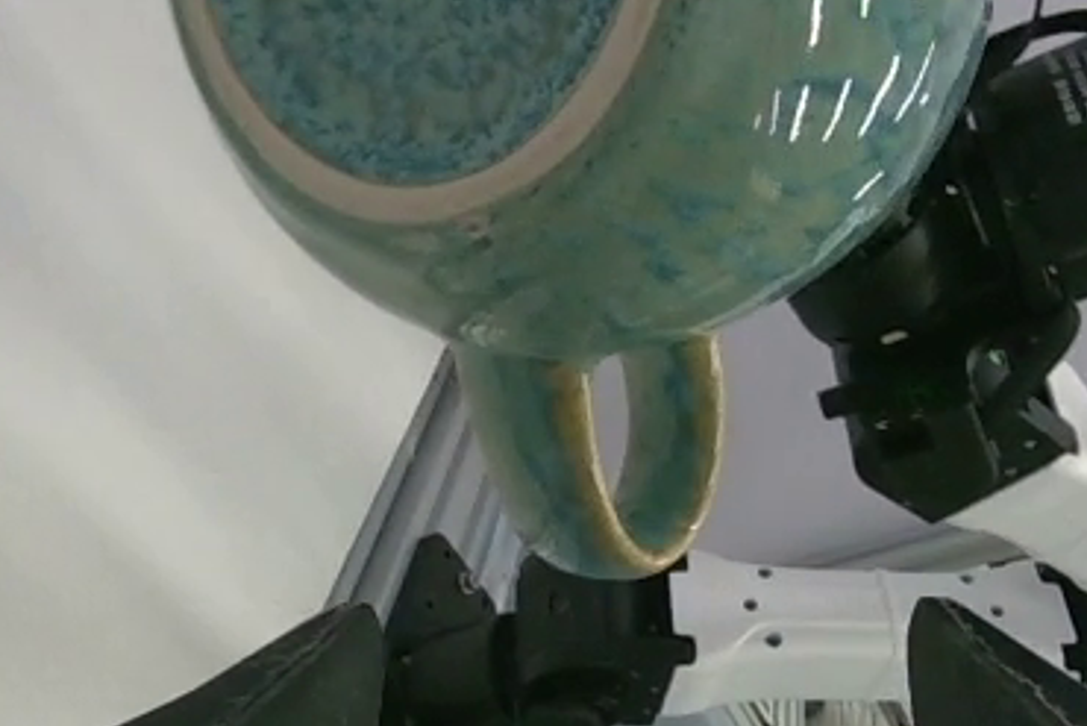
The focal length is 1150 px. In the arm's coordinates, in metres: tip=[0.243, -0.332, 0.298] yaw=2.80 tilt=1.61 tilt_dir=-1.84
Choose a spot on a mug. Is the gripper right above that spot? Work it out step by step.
Mug: at (589, 10)
Going straight down, the gripper lands: left of the image
Gap right in the image ≈ -0.063 m (measured in the arm's xy plane; from this camera angle, the point appears right of the landing spot)
Gap up in the image ≈ 0.027 m
Image right, in the arm's axes = (cos(yaw), sin(yaw)) = (cos(2.80), sin(2.80)) = (-0.942, 0.335)
Image up, in the arm's axes = (-sin(yaw), cos(yaw)) = (-0.335, -0.942)
Move = gap right × image right + gap up × image up = -0.063 × (-0.942, 0.335) + 0.027 × (-0.335, -0.942) = (0.050, -0.047) m
Goal = tip + move = (0.243, -0.332) + (0.050, -0.047) = (0.293, -0.379) m
Length of the move = √(0.050² + (-0.047)²) = 0.069 m
Lined up (within 0.02 m)? 0.069 ≥ 0.02, so no
